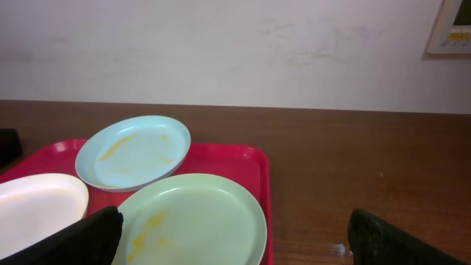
Centering the tool tip on the cream plate at (37, 206) calls for a sideways translation of 27.5 cm to the left.
Only counting the approach direction, the cream plate at (37, 206) is forward of the fingertip plane by 18.3 cm.
